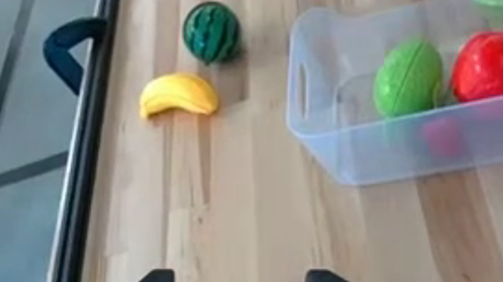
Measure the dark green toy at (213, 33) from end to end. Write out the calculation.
Actual size: about 5.9 cm
Endpoints: (192, 12), (232, 53)
Size in the image = sqrt((232 - 192)^2 + (53 - 12)^2) = 57 px
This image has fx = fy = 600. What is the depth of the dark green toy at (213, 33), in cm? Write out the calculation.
Distance from the camera = focal length * actual size / size in the image = 600 * 5.9 / 57 = 62.1 cm
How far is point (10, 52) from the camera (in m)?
2.750
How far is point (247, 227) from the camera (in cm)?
52.3
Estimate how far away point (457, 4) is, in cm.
49.5
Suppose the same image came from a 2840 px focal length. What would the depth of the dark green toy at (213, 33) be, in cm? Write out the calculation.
Distance from the camera = focal length * actual size / size in the image = 2840 * 5.9 / 57 = 294.0 cm
